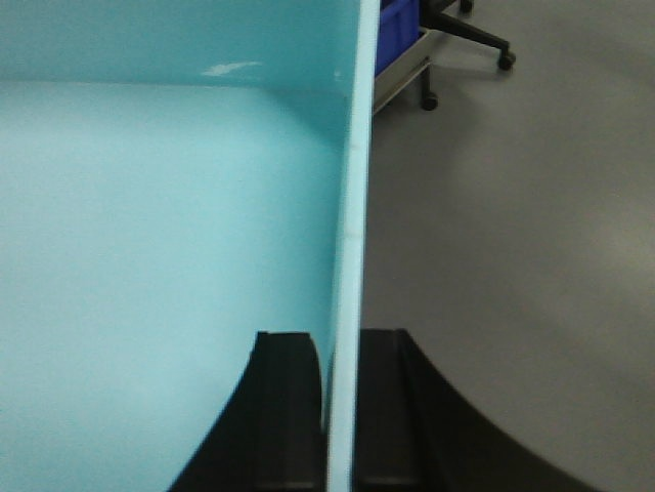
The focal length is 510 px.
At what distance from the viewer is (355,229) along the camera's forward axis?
108 mm

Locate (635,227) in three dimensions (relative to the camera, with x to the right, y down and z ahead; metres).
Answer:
(0.839, -0.008, 1.390)

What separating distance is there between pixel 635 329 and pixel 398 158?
793 mm

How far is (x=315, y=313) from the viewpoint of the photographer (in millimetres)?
201

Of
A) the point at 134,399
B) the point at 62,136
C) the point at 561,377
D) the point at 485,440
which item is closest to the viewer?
the point at 485,440

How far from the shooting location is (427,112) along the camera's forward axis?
65.42 inches

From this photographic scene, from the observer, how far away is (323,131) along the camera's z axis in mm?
224

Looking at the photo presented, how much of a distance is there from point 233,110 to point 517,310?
125.0 cm

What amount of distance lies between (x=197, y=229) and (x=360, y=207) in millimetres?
105

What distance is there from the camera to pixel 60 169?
0.213 meters

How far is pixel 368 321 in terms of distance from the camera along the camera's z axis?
1.305 meters

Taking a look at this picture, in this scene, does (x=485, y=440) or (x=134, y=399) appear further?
(x=134, y=399)

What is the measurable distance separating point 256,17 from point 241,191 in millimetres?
70

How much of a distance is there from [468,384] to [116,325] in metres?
1.177

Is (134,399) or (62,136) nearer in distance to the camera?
(134,399)

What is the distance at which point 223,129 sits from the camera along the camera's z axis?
0.708ft

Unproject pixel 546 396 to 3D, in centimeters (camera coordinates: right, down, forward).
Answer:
(51.9, 39.4, 121.0)

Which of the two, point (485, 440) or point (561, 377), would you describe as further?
point (561, 377)

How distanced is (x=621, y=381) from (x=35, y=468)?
133.7cm

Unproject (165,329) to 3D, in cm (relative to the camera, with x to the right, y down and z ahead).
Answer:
(-5.8, 3.6, 18.3)

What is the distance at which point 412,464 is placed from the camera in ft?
0.265

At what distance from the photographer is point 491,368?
49.25 inches

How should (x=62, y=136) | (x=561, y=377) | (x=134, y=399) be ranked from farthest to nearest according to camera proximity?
(x=561, y=377) → (x=62, y=136) → (x=134, y=399)
